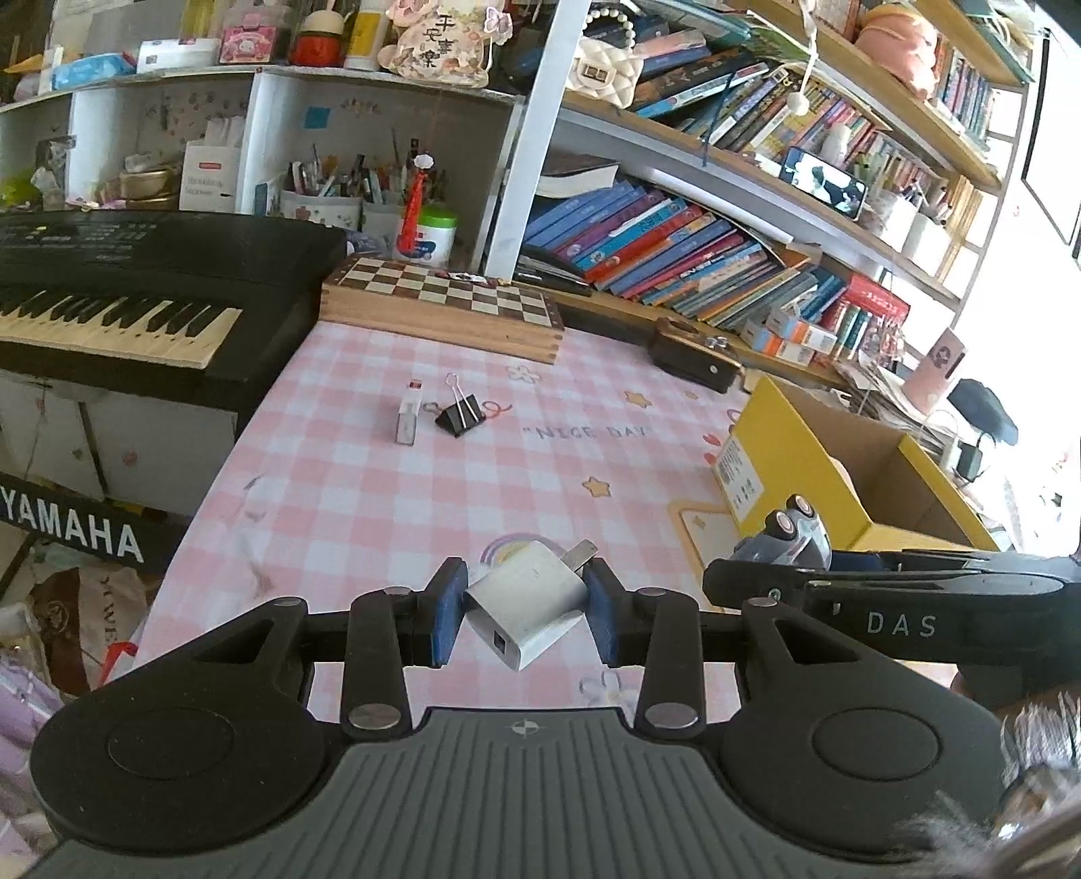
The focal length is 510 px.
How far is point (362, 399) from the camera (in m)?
0.443
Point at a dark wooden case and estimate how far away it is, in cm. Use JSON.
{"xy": [696, 355], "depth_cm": 67.4}
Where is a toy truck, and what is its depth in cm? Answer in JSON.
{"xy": [791, 538], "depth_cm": 18.0}
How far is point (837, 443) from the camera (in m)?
0.484
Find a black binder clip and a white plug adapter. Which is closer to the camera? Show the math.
Black binder clip: pixel (463, 420), depth ≈ 43.7 cm
White plug adapter: pixel (528, 612), depth ≈ 13.0 cm
Depths: 13.0 < 43.7
Closer to the camera: white plug adapter
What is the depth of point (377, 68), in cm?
52.3
